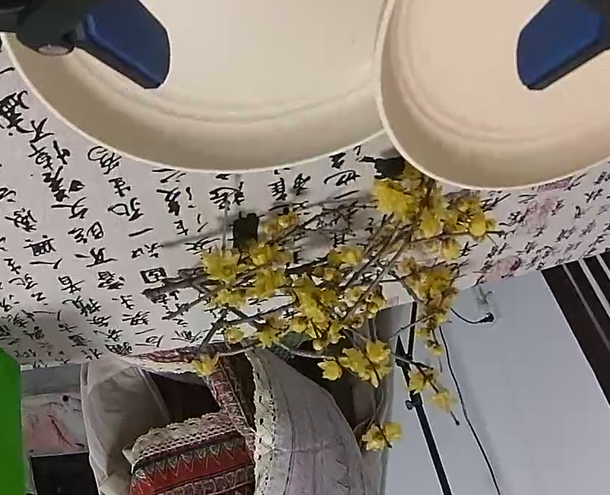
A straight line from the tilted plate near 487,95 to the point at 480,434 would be 175 cm long.
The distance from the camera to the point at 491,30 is 22 cm.
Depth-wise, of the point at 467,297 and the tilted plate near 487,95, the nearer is the tilted plate near 487,95.
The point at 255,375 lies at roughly 75 cm from the camera.
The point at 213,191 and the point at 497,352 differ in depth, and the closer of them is the point at 213,191.
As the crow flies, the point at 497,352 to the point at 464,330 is 21 cm.
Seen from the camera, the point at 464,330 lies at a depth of 173 cm.
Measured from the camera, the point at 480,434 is 174 cm away.
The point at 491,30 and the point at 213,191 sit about 18 cm from each other.
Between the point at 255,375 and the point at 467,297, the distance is 100 cm.
